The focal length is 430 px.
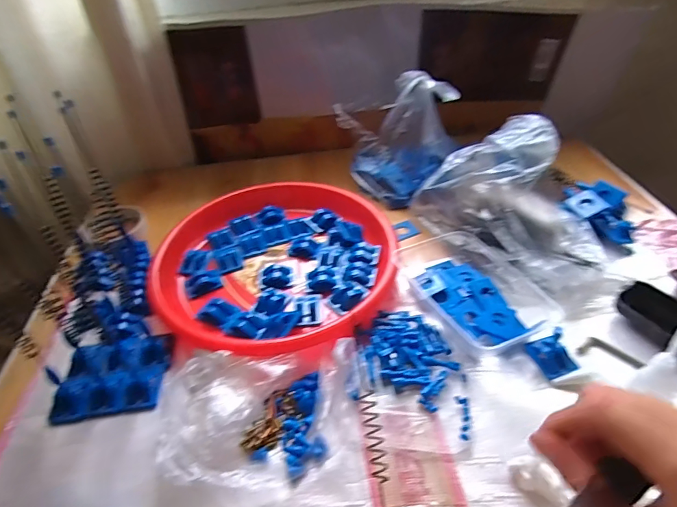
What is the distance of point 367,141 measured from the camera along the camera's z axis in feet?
2.29

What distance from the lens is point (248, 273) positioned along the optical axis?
55.4cm

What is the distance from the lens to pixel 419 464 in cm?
36.6

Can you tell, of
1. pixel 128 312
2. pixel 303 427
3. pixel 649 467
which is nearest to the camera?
pixel 649 467

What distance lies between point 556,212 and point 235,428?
1.544 ft

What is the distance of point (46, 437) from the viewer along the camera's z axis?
404 mm

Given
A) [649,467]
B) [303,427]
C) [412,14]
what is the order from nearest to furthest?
[649,467], [303,427], [412,14]

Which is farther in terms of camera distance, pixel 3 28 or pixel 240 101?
pixel 240 101

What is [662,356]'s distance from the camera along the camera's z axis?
1.179 ft

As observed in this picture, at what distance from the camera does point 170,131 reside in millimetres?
754

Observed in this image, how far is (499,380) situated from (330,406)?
0.559ft

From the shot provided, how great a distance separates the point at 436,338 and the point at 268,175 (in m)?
0.45

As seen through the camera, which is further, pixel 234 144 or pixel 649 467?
pixel 234 144

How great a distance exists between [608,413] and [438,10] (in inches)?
26.91

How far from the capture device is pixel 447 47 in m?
0.74

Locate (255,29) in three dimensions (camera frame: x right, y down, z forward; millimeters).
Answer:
(-129, -352, 677)

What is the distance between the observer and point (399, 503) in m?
0.34

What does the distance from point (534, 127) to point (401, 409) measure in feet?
1.20

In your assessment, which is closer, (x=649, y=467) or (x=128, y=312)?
(x=649, y=467)

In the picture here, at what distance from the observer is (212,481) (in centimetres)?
34.4

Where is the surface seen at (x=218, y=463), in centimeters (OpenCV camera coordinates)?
(-10.0, 17.5, 36.0)

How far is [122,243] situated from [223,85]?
35.3 centimetres

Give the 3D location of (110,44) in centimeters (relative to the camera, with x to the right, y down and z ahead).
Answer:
(-33.1, -30.4, 62.8)
